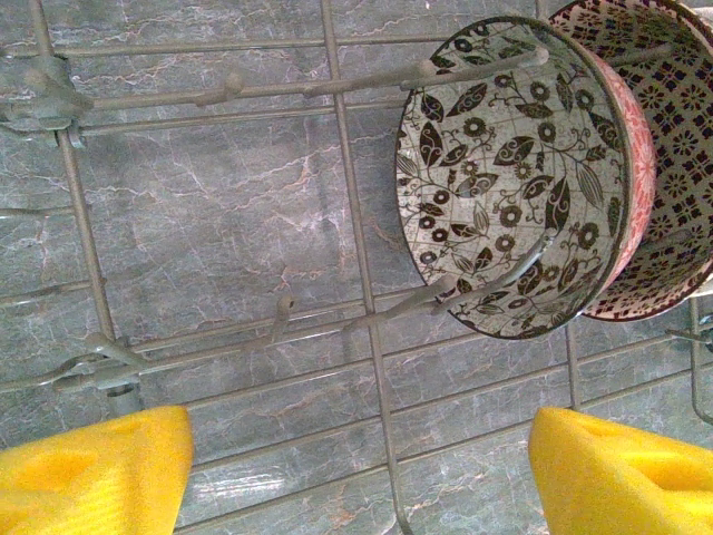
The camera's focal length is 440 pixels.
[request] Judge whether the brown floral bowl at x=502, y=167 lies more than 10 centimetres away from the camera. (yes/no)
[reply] Yes.
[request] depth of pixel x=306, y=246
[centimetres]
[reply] 22.5
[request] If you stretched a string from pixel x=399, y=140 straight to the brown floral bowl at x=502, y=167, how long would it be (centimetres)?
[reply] 5.2
